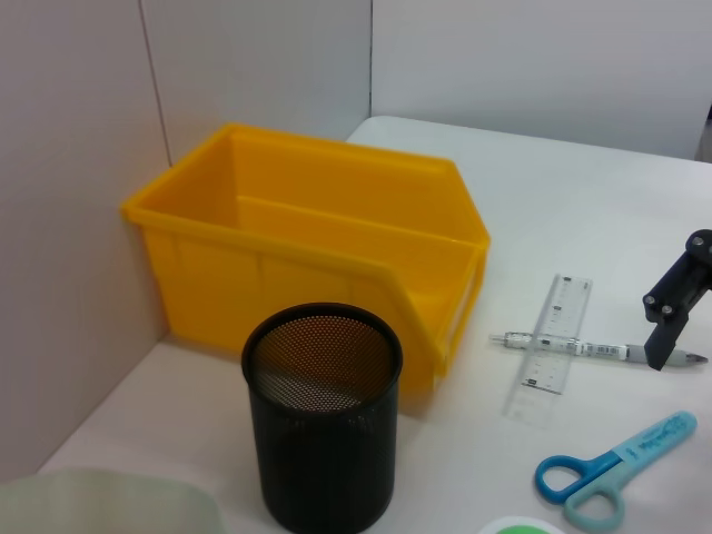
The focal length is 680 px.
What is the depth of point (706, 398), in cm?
46.1
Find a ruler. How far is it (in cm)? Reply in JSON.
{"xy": [542, 373], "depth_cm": 45.4}
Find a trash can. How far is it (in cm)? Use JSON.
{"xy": [323, 364], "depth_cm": 40.5}
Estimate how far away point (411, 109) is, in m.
0.840
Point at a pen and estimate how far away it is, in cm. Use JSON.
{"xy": [513, 339], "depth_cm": 49.9}
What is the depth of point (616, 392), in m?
0.466
